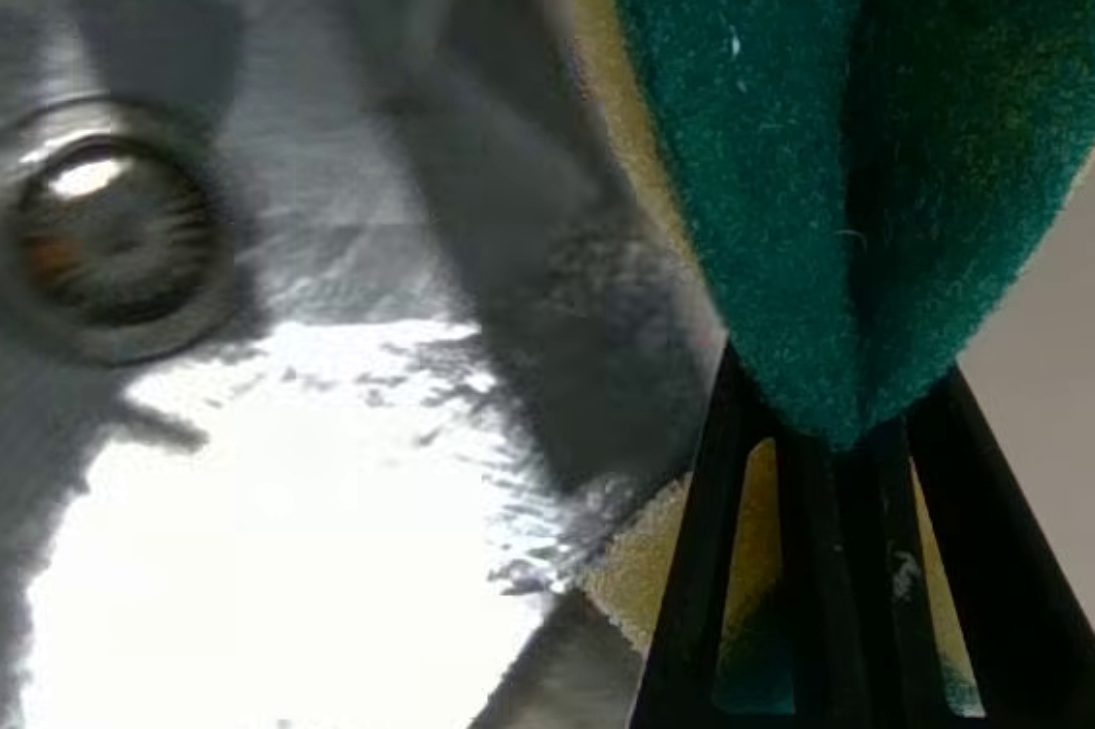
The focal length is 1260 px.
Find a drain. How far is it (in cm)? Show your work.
Location: (105, 225)
Edge pixels: (67, 105), (143, 357)
Span in the image = √((143 − 67)² + (357 − 105)²) = 263 px
Actual span ≈ 11.4 cm
Depth = focal length × actual span ÷ span in the image = 1260 × 11.4 ÷ 263 = 54.6 cm
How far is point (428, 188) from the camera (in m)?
0.606
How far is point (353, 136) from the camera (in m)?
0.594
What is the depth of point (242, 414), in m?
0.573
